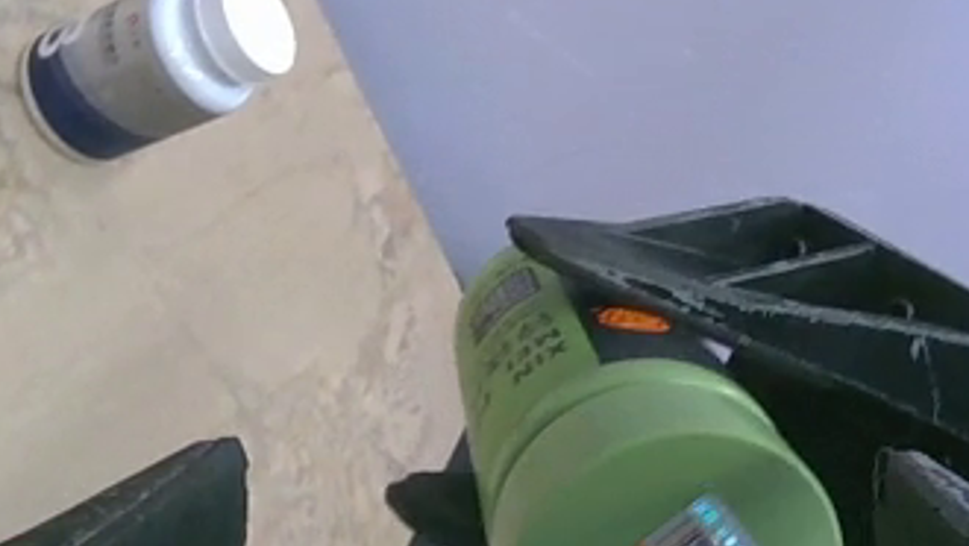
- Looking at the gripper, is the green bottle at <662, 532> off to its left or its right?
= right
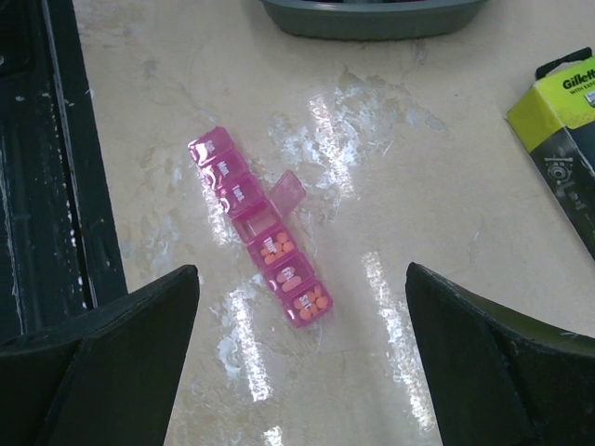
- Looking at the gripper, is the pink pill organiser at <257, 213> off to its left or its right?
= left
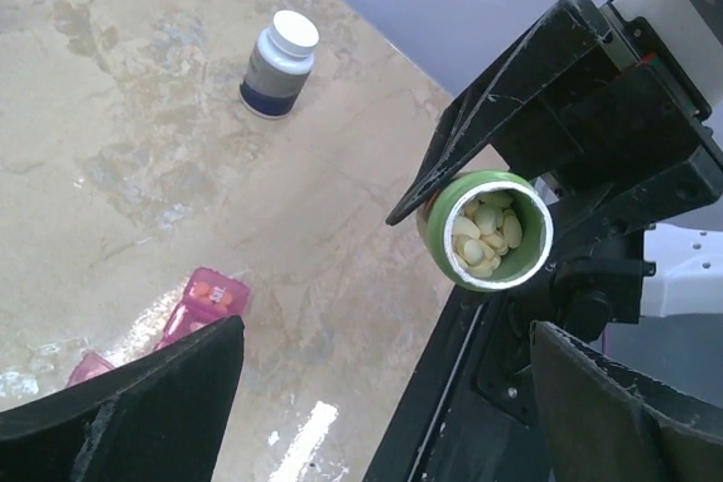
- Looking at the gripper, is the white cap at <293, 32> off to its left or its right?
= left
